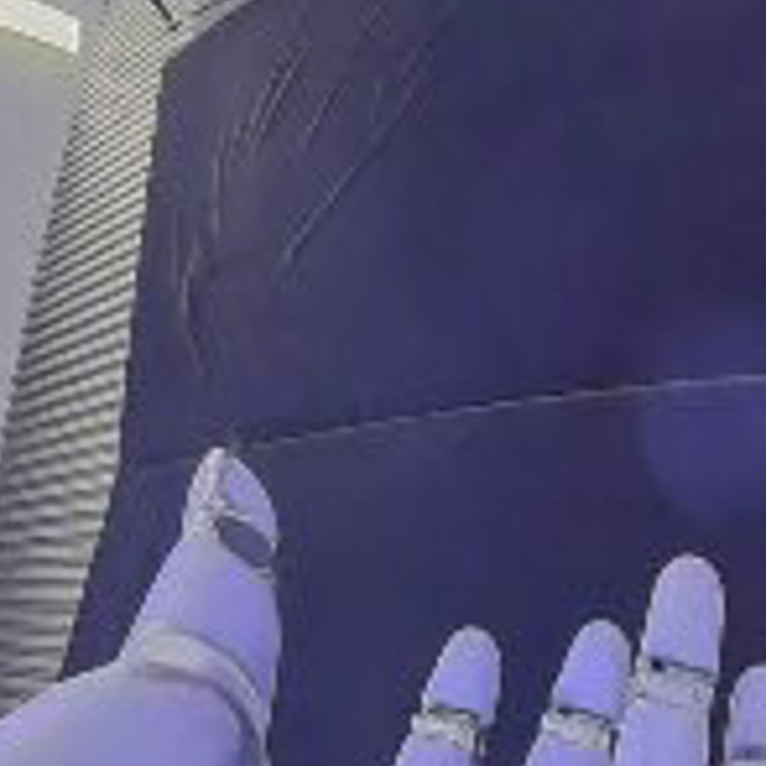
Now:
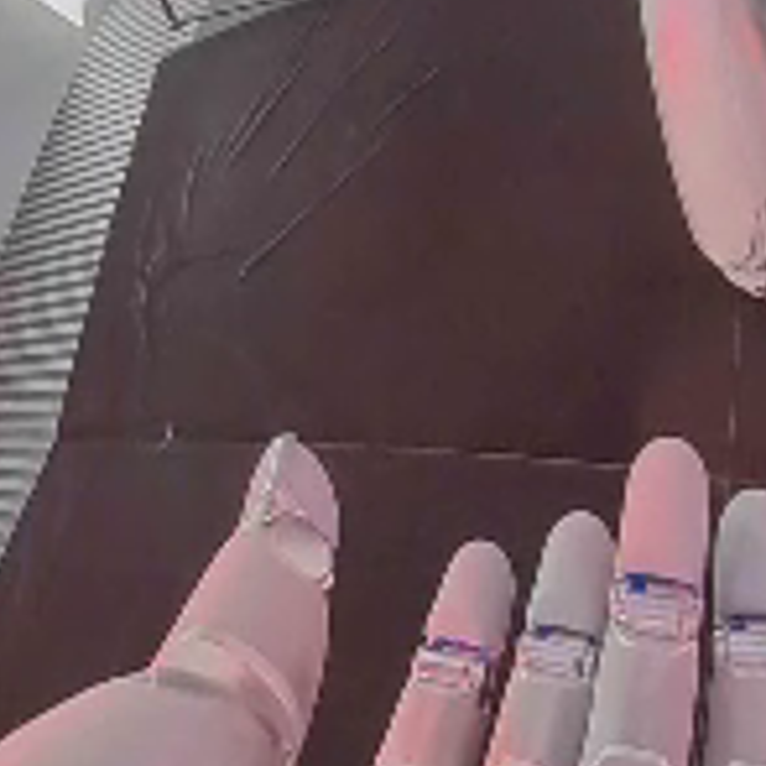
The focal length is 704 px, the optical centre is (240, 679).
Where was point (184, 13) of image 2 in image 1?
[181, 10]
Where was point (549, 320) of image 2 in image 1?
[620, 239]
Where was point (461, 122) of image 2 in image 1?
[489, 52]
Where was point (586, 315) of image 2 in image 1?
[658, 225]
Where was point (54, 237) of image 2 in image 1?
[84, 268]
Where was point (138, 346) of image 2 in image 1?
[189, 358]
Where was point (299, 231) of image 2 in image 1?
[339, 203]
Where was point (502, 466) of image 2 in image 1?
[591, 403]
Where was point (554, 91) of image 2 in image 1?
out of view
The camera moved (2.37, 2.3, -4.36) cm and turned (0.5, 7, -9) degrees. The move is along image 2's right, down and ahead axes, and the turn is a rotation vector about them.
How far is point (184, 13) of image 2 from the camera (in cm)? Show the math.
Match in image 1: (181, 10)
Lens distortion: too large to triangulate
Estimated depth ~ 136.0 cm
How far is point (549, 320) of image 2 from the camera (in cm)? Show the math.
Match in image 1: (620, 239)
Lens distortion: too large to triangulate
Estimated depth ~ 74.2 cm
